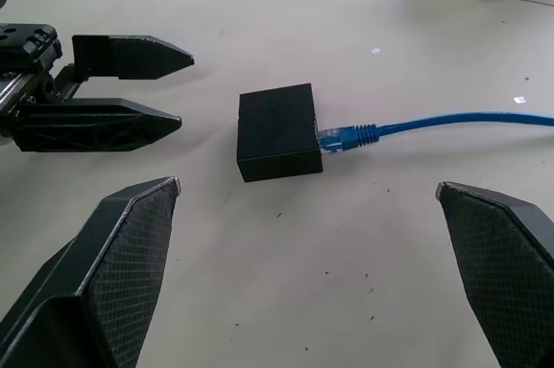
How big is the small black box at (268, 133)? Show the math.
True size ≈ 4.3 cm
Edges: (238, 138), (316, 127)
Apparent size = √((316 − 238)² + (138 − 127)²) = 79 px
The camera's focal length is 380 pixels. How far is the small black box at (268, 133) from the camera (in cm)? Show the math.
Distance = focal length × true size ÷ apparent size = 380 × 4.3 ÷ 79 = 20.7 cm
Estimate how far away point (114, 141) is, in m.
0.211
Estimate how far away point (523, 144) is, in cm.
19.1
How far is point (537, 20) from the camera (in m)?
0.253
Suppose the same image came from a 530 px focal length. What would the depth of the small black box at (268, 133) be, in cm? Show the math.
Distance = focal length × true size ÷ apparent size = 530 × 4.3 ÷ 79 = 28.8 cm
